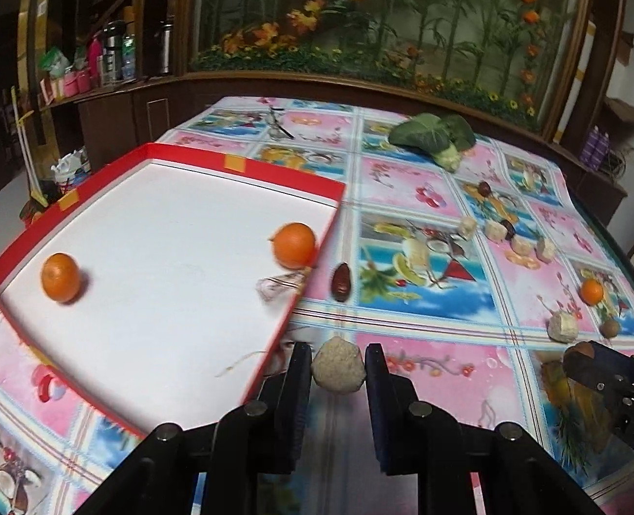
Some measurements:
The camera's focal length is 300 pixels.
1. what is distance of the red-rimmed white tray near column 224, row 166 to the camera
0.300 m or so.
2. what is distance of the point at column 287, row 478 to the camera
0.116 m or so.
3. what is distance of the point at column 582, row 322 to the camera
0.208 m or so.
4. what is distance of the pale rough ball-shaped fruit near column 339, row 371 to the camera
0.105 m or so.
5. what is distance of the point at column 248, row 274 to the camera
0.207 m or so.
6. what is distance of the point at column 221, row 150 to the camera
0.382 m or so.
